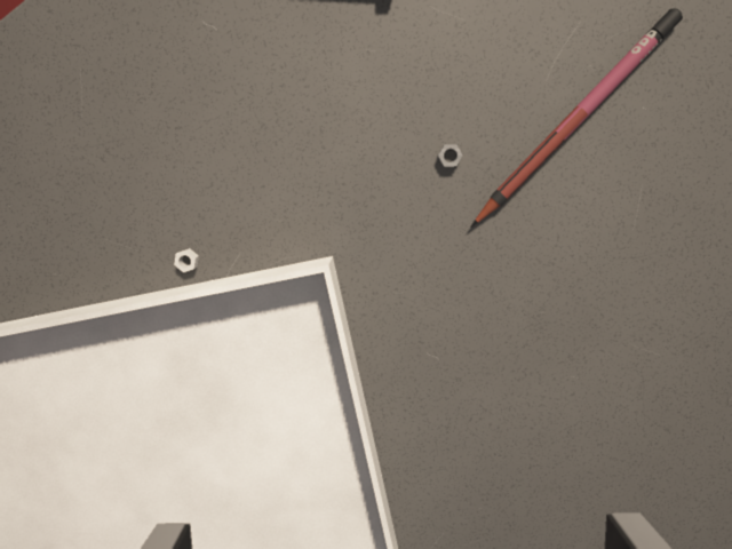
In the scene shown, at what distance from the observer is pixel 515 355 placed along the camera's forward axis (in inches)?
10.55

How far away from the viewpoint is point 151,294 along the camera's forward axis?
0.853 feet

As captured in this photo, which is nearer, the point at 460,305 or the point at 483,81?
the point at 483,81

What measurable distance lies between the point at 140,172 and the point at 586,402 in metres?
0.250

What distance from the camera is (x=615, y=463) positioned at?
0.280 m

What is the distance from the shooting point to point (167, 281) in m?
0.264

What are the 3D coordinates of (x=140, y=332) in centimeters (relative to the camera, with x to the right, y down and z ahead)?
(-11.4, 2.9, 26.7)

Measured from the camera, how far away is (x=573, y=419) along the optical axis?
275 mm

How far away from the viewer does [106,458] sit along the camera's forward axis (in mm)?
283

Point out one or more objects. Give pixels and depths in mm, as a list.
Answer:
- pen (582, 111): 235 mm
- nut (456, 158): 243 mm
- tray (191, 420): 277 mm

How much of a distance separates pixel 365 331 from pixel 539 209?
0.103 meters

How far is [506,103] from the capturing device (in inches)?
9.52

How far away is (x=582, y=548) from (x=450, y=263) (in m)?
0.178

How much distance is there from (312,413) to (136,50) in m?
0.193

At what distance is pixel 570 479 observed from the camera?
0.927 ft

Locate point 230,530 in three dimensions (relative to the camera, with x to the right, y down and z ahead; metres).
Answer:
(-0.075, 0.141, 0.290)

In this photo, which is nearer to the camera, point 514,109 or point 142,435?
point 514,109

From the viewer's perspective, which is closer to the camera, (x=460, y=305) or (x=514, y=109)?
(x=514, y=109)
